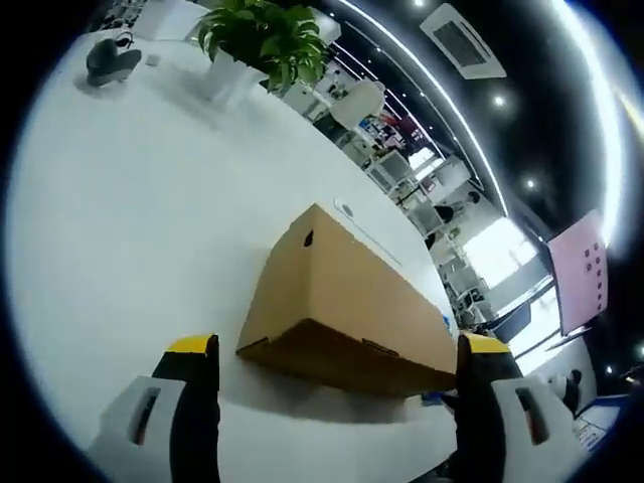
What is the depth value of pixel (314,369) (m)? 0.164 metres
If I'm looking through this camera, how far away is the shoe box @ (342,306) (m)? 0.139 metres
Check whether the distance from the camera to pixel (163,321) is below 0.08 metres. No
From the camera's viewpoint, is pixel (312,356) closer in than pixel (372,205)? Yes
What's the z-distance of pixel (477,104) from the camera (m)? 2.427 metres
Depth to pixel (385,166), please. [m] 2.541 metres
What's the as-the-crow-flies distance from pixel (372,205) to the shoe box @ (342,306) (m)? 0.674 metres
